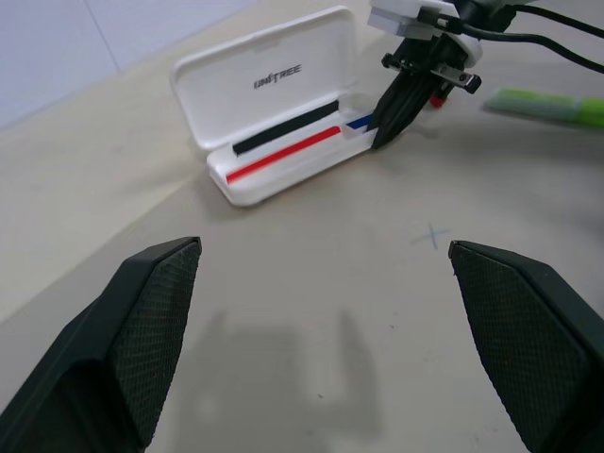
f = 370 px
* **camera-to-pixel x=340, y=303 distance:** 22.6cm
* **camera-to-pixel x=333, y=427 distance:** 17.8cm
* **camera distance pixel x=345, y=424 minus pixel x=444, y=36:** -10.1cm
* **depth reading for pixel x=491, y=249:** 9.1cm
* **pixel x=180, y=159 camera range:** 37.2cm
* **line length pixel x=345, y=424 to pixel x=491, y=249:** 12.7cm
